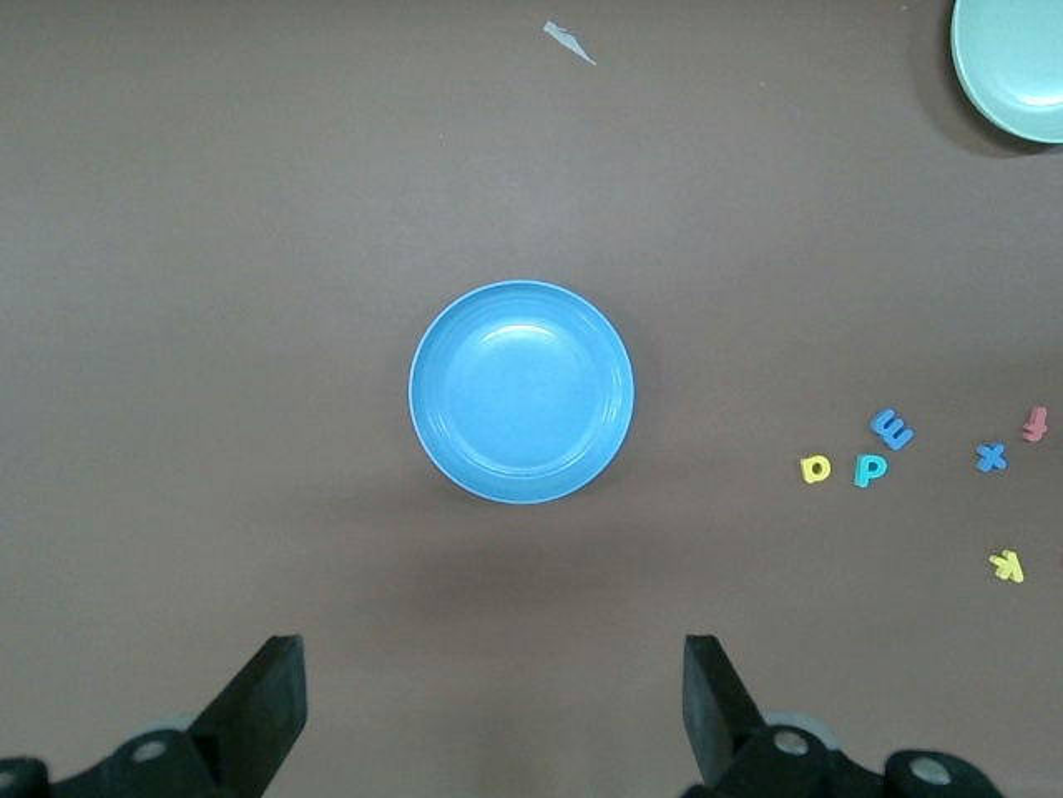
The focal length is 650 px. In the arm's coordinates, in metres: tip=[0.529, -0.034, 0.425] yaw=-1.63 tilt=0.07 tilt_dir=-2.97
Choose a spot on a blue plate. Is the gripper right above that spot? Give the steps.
Blue plate: pixel (522, 381)
Where the gripper would land: (517, 403)
Gap right in the picture ≈ 0.005 m
Gap up in the picture ≈ 0.020 m
Picture right, in the arm's axes = (cos(yaw), sin(yaw)) = (cos(-1.63), sin(-1.63)) = (-0.059, -0.998)
Picture up, in the arm's axes = (-sin(yaw), cos(yaw)) = (0.998, -0.059)
Move = gap right × picture right + gap up × picture up = 0.005 × (-0.059, -0.998) + 0.020 × (0.998, -0.059) = (0.020, -0.006) m
New position = tip + move = (0.529, -0.034) + (0.020, -0.006) = (0.549, -0.040) m
Distance to move = √(0.020² + (-0.006)²) = 0.021 m
Lined up (within 0.02 m)? 0.021 ≥ 0.02, so no
